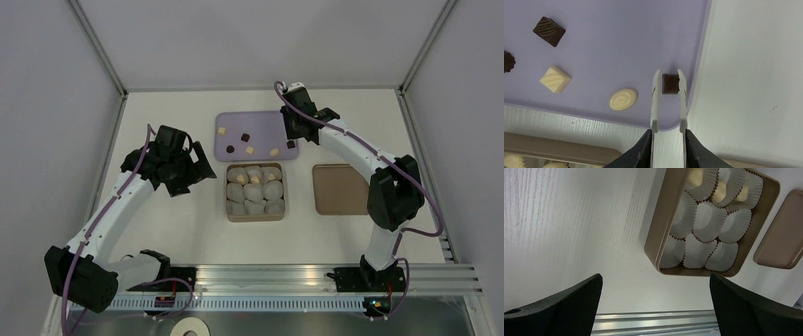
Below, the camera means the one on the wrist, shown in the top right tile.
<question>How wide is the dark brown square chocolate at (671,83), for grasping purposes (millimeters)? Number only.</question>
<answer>21</answer>
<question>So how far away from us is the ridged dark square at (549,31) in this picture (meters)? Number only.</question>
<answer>0.250</answer>
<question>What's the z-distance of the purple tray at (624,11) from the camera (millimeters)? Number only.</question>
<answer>266</answer>
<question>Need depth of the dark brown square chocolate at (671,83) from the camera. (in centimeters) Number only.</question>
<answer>26.9</answer>
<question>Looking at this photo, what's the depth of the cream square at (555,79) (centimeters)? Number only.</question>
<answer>25.5</answer>
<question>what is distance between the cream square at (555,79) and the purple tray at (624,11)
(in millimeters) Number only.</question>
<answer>124</answer>
